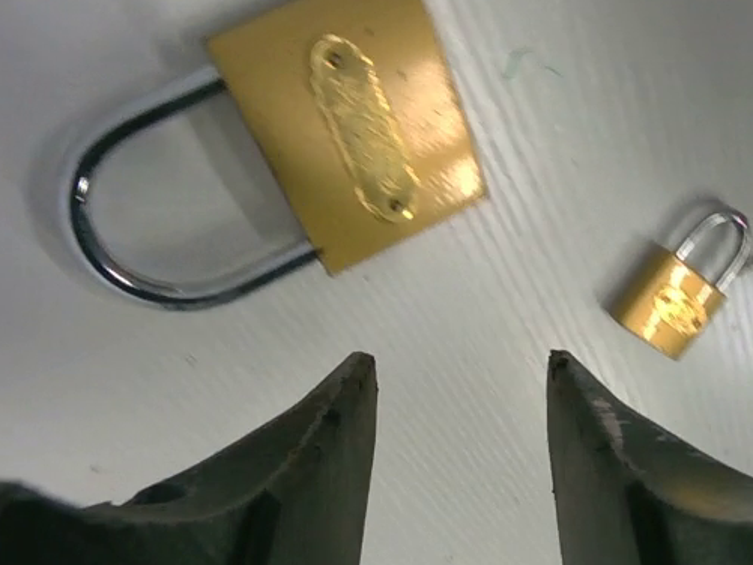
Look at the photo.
Reading the image from its left edge, does the small padlock at pixel (675,293) come later than the large padlock at pixel (347,129)?
yes

To get the small padlock at pixel (675,293) sliding toward the large padlock at pixel (347,129), which side of it do I hit, left or right, camera view?
right

